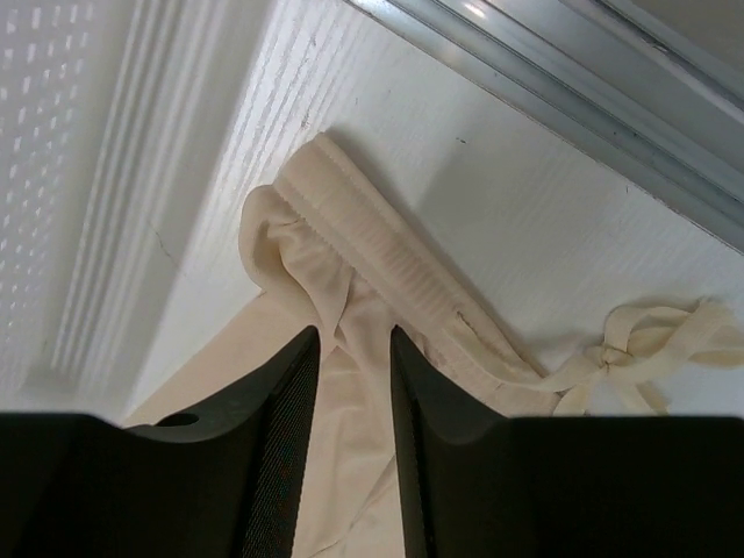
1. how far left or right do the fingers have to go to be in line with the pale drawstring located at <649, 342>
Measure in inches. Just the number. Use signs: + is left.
-5.6
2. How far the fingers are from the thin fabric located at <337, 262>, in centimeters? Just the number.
6.1
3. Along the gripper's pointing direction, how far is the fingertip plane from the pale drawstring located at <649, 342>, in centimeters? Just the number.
3.7
